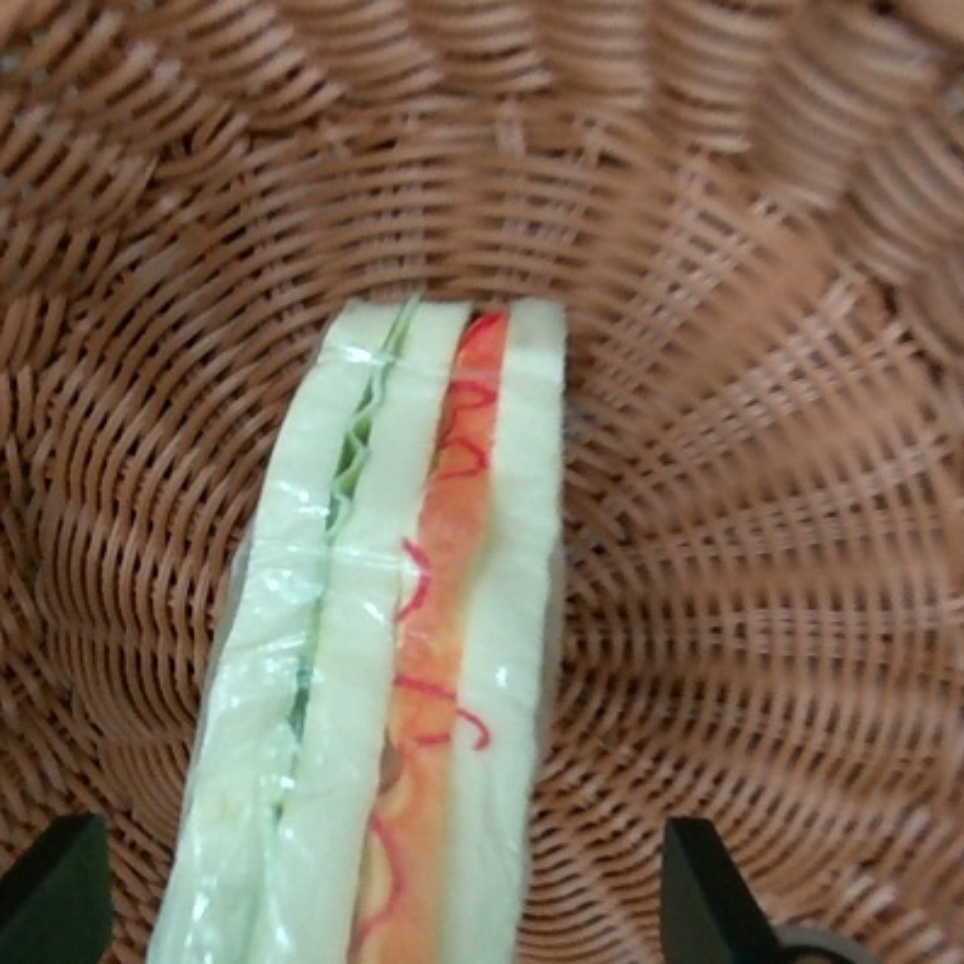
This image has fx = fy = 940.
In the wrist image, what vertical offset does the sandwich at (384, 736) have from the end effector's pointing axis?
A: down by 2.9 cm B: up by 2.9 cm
B
